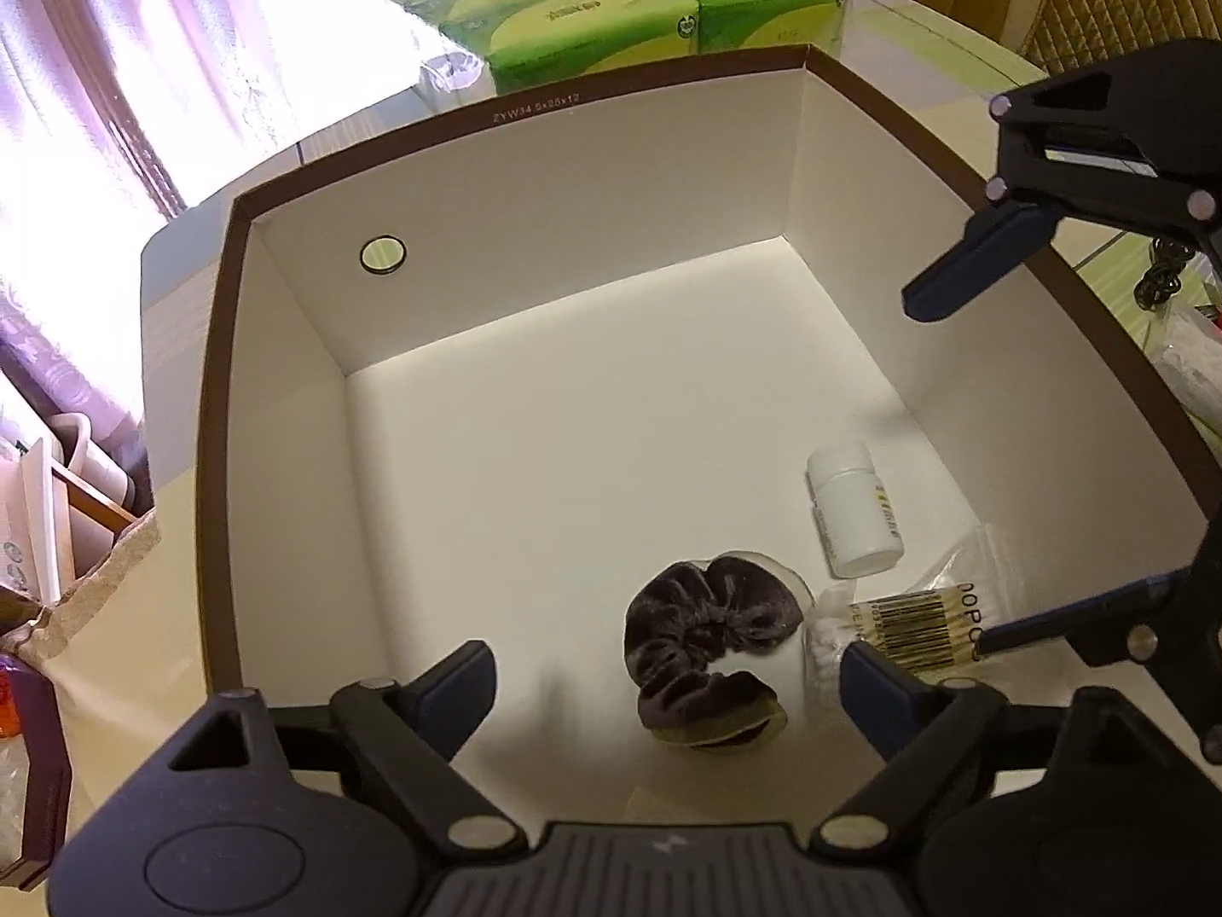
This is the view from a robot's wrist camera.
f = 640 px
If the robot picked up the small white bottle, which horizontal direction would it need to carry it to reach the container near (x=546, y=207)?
left
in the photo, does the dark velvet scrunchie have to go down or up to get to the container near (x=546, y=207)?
up
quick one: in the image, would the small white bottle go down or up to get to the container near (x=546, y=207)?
up
